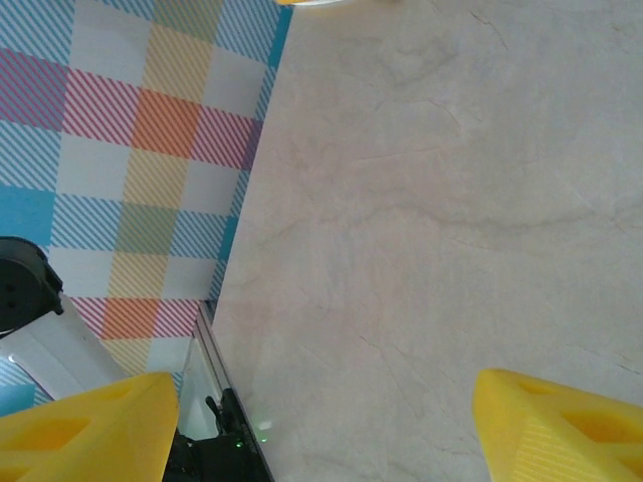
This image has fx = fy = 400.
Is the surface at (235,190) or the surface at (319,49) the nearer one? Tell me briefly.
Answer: That would be the surface at (319,49).
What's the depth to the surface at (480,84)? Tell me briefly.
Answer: It's roughly 26.6 centimeters from the lens.
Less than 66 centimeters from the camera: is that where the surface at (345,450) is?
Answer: Yes.
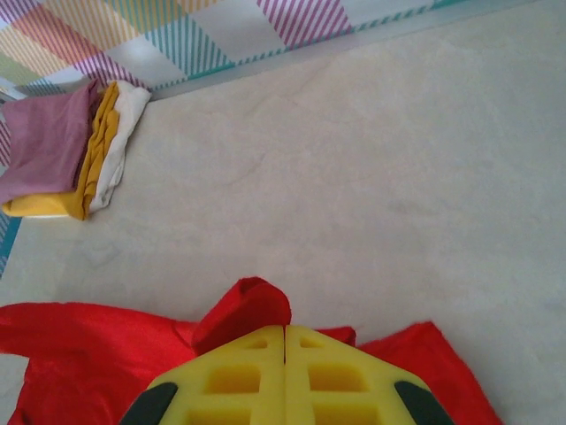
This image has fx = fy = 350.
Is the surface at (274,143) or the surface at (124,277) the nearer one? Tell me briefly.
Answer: That would be the surface at (274,143).
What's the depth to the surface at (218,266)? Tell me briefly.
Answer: It's roughly 37.6 centimeters from the lens.
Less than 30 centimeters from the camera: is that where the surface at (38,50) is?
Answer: No.
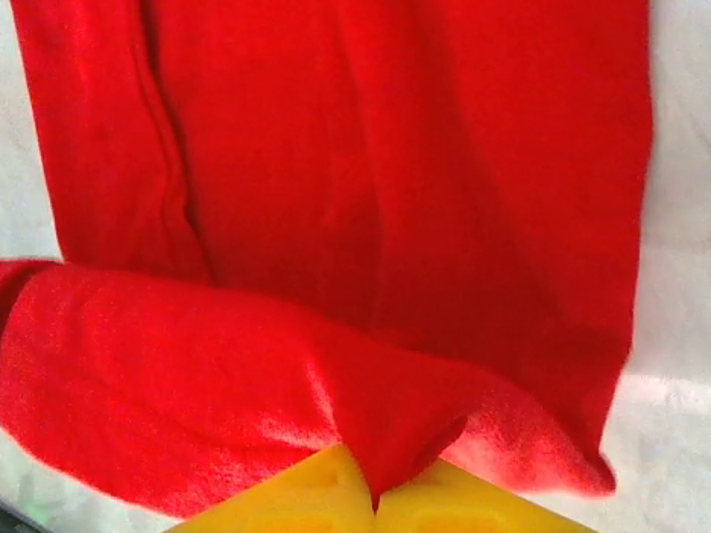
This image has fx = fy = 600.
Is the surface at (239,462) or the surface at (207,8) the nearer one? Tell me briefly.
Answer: That would be the surface at (239,462).
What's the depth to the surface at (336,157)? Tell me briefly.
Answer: It's roughly 18.9 centimeters from the lens.
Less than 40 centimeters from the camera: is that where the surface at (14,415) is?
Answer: Yes.
